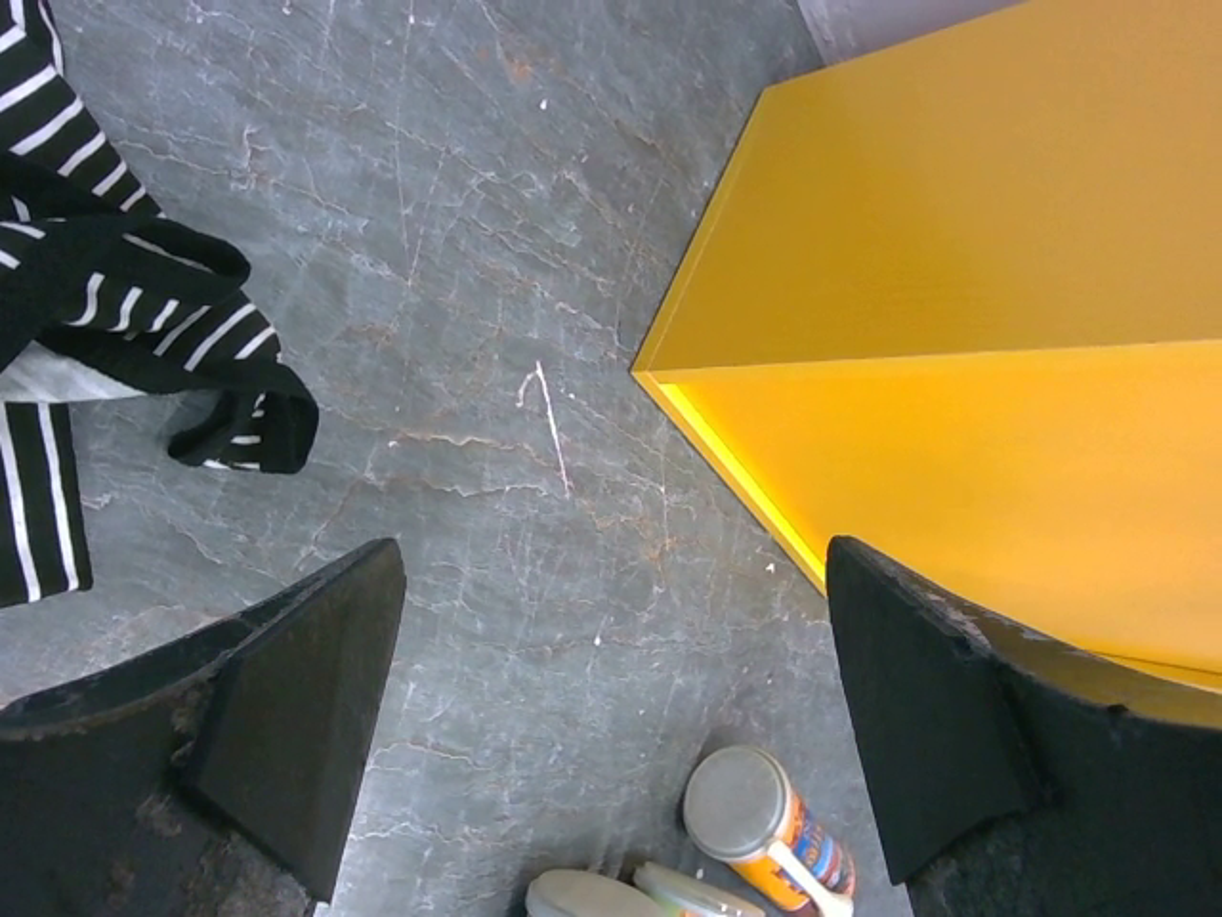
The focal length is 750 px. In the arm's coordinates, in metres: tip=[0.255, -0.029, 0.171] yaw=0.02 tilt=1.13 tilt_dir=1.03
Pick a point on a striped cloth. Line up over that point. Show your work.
Striped cloth: at (125, 304)
Spot straight below the gripper: (258, 511)
Offset right in the image ≈ -0.049 m
Offset up in the image ≈ 0.061 m
Image right, in the arm's axes = (cos(yaw), sin(yaw)) = (cos(0.02), sin(0.02)) = (1.000, 0.020)
Image up, in the arm's axes = (-sin(yaw), cos(yaw)) = (-0.020, 1.000)
Move = offset right · image right + offset up · image up = -0.049 · (1.000, 0.020) + 0.061 · (-0.020, 1.000) = (-0.050, 0.060) m
Goal = tip + move = (0.255, -0.029) + (-0.050, 0.060) = (0.205, 0.031) m
Length of the move = √((-0.050)² + 0.060²) = 0.078 m
Lined up to begin with (within 0.02 m)? 0.078 ≥ 0.02, so no
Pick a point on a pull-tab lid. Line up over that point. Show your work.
Pull-tab lid: at (669, 889)
Spot straight below the gripper: (258, 511)
Offset right in the image ≈ 0.191 m
Offset up in the image ≈ -0.208 m
Image right, in the arm's axes = (cos(yaw), sin(yaw)) = (cos(0.02), sin(0.02)) = (1.000, 0.020)
Image up, in the arm's axes = (-sin(yaw), cos(yaw)) = (-0.020, 1.000)
Move = offset right · image right + offset up · image up = 0.191 · (1.000, 0.020) + (-0.208) · (-0.020, 1.000) = (0.195, -0.204) m
Goal = tip + move = (0.255, -0.029) + (0.195, -0.204) = (0.450, -0.233) m
Length of the move = √(0.195² + (-0.204)²) = 0.282 m
Lined up to begin with (within 0.02 m)? 0.282 ≥ 0.02, so no
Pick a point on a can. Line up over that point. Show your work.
Can: at (745, 810)
Spot straight below the gripper: (258, 511)
Offset right in the image ≈ 0.252 m
Offset up in the image ≈ -0.187 m
Image right, in the arm's axes = (cos(yaw), sin(yaw)) = (cos(0.02), sin(0.02)) = (1.000, 0.020)
Image up, in the arm's axes = (-sin(yaw), cos(yaw)) = (-0.020, 1.000)
Move = offset right · image right + offset up · image up = 0.252 · (1.000, 0.020) + (-0.187) · (-0.020, 1.000) = (0.256, -0.182) m
Goal = tip + move = (0.255, -0.029) + (0.256, -0.182) = (0.511, -0.211) m
Length of the move = √(0.256² + (-0.182)²) = 0.314 m
Lined up to begin with (within 0.02 m)? 0.314 ≥ 0.02, so no
